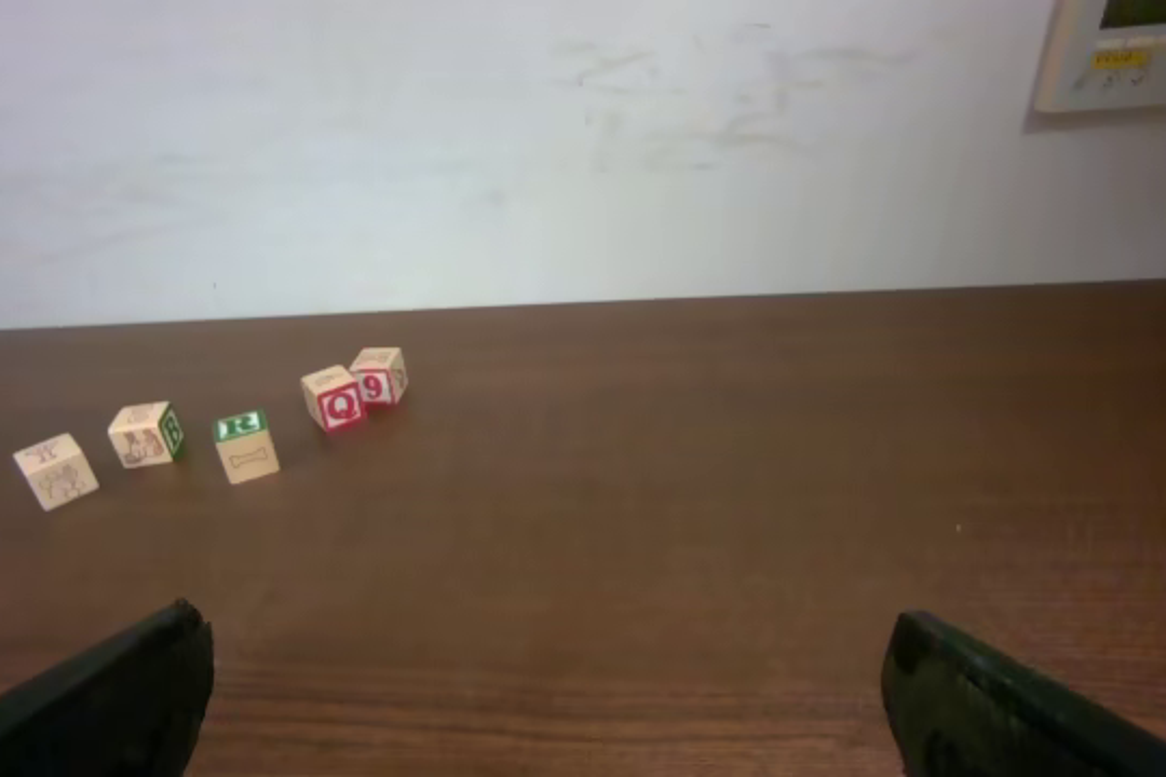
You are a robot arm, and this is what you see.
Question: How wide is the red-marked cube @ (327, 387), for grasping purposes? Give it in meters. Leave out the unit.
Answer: 0.036

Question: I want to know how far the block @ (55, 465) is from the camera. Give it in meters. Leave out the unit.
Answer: 0.405

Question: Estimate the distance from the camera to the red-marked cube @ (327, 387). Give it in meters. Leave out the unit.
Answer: 0.458

